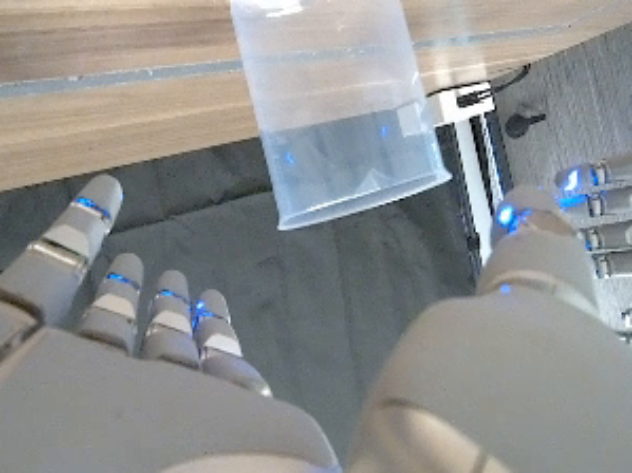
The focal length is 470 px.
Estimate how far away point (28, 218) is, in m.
0.528
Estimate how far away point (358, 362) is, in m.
0.805
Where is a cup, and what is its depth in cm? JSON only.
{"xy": [328, 68], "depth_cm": 17.7}
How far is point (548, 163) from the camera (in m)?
1.721
